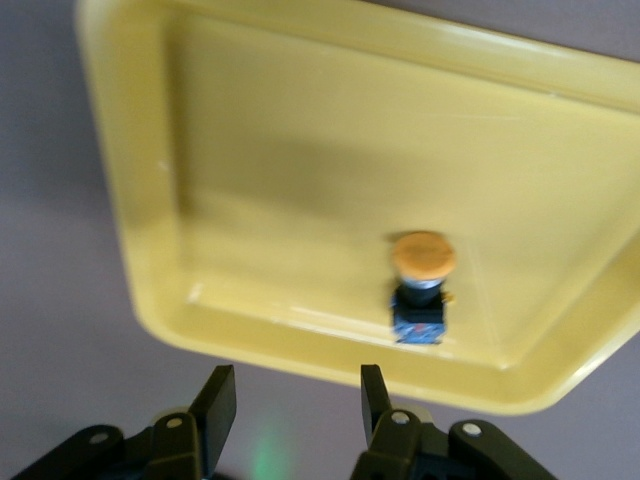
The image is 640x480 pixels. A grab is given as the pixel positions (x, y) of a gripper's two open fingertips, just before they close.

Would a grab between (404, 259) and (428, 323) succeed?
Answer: No

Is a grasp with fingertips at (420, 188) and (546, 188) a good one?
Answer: No

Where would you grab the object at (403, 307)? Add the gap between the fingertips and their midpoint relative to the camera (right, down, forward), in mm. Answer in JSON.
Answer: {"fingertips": [[376, 283], [461, 284]], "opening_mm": 57, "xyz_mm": [66, 29, 265]}

